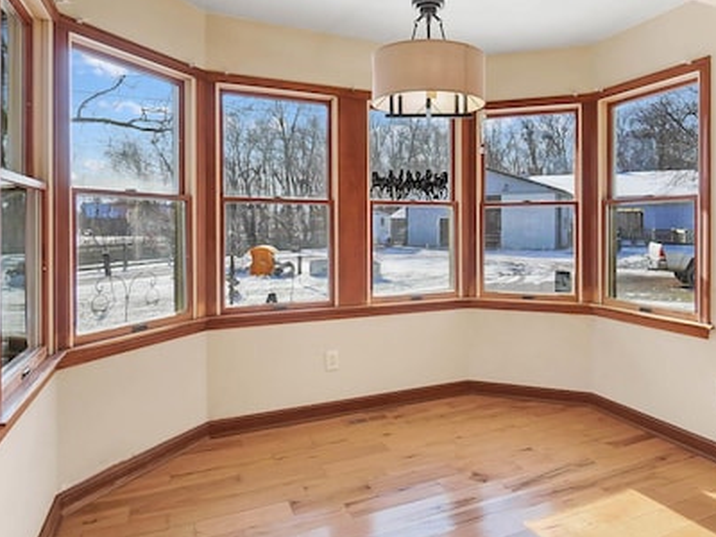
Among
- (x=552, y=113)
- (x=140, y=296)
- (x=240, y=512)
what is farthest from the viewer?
(x=552, y=113)

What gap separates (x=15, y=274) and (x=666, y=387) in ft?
11.1

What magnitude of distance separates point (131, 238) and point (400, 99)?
163cm

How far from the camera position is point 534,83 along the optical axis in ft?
12.3

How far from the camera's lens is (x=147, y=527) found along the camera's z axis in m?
2.56

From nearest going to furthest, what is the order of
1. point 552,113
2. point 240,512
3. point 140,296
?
point 240,512
point 140,296
point 552,113

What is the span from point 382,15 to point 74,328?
2385 millimetres

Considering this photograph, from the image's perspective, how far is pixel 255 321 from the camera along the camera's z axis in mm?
3558

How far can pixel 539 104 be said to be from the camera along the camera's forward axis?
373cm

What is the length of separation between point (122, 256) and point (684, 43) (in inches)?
133

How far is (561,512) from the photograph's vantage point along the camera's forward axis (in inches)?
95.7

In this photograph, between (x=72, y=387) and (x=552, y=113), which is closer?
(x=72, y=387)

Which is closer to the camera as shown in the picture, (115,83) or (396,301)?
(115,83)

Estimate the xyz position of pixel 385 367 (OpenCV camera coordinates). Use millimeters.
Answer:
(216, 700, 3906)

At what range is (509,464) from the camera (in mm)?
2940

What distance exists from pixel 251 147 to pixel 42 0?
56.4 inches

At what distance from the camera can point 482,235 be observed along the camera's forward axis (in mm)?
4004

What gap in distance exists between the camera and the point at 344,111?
368 cm

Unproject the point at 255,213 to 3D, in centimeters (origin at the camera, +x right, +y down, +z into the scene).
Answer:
(-64, -36, 359)

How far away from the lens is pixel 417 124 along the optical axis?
12.8 feet

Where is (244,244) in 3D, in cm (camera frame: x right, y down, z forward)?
(-71, -16, 359)

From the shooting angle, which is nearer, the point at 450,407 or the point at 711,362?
the point at 711,362

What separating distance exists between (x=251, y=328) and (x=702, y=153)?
291 centimetres
